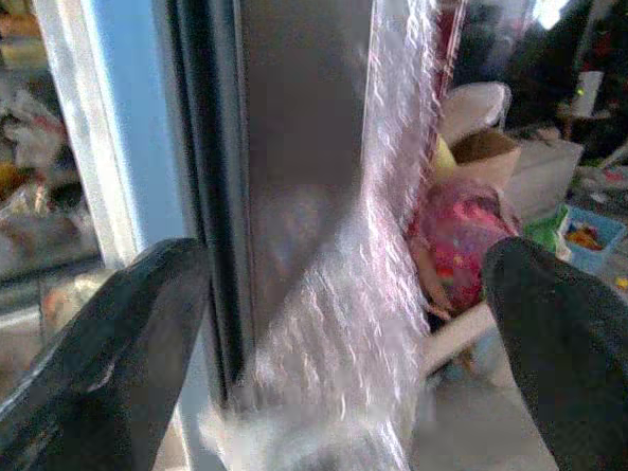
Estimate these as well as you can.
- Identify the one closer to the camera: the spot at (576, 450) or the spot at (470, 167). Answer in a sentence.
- Of the spot at (576, 450) and the spot at (470, 167), the shallower in depth is the spot at (576, 450).
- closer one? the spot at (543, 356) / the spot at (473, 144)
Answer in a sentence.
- Depth-wise, of the spot at (543, 356) and the spot at (473, 144), the nearer is the spot at (543, 356).
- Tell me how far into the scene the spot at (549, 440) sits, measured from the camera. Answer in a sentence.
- Seen from the camera, the spot at (549, 440) lies at a depth of 7.8 cm.
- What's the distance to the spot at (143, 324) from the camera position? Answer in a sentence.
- Looking through the camera, the spot at (143, 324) is about 6.8 cm away.
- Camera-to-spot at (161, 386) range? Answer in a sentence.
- The spot at (161, 386) is at a depth of 7.4 cm.
